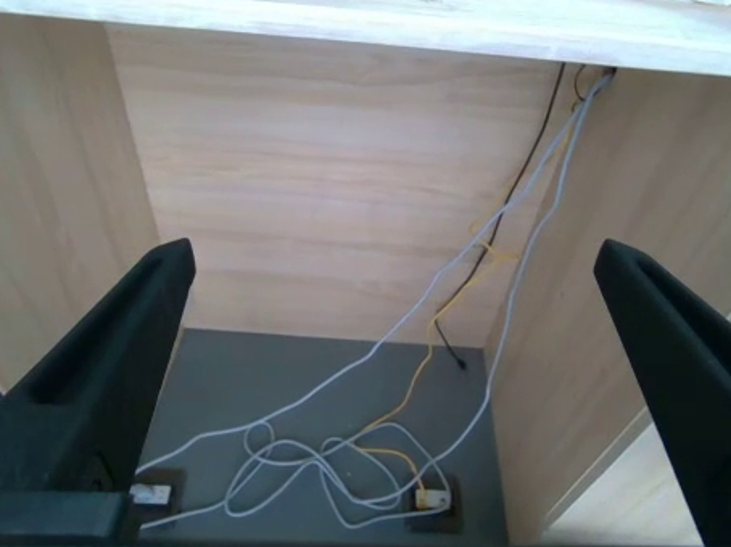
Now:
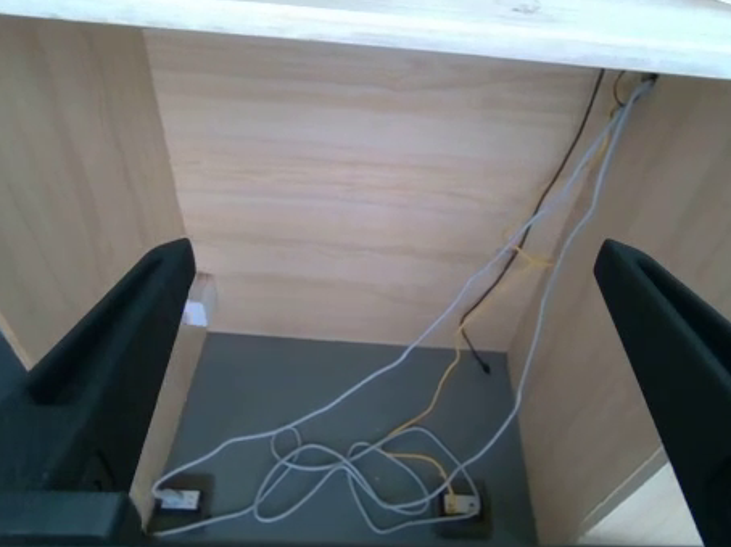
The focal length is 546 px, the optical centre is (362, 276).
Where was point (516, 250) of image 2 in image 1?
[484, 245]
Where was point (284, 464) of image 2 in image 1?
[256, 459]
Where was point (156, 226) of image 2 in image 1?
[125, 222]
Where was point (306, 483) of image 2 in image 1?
[278, 478]
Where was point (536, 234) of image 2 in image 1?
[505, 229]
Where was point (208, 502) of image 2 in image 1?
[179, 497]
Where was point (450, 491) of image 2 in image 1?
[420, 486]
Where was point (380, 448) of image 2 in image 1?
[353, 443]
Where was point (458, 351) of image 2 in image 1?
[430, 347]
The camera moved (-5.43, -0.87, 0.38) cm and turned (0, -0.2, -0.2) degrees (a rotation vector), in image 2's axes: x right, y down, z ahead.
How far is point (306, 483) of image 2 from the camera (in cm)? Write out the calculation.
In image 1: (278, 478)
Lens distortion: small
With the camera's turn undone = (278, 478) rotated by (0, 0.2, 0.2) degrees = (279, 478)
Shift in x = 279 - 306 = -27 px
Pixels from centre = 279 - 362 = -83 px
Depth = (focal length * move right - pixels from centre * move ahead) / shift = (546 * (-5.43) - (-83) * 0.38) / (-27) = (-2964.78 - (-31.54)) / (-27) = -2933.24 / (-27) = 108.6 cm
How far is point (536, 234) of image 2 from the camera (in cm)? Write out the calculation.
In image 1: (505, 229)
Lens distortion: small
With the camera's turn undone = (505, 229) rotated by (0, 0.2, 0.2) degrees = (507, 229)
Shift in x = 507 - 536 = -29 px
Pixels from centre = 507 - 362 = 145 px
Depth = (focal length * move right - pixels from centre * move ahead) / shift = (546 * (-5.43) - 145 * 0.38) / (-29) = (-2964.78 - 55.1) / (-29) = -3019.88 / (-29) = 104.1 cm
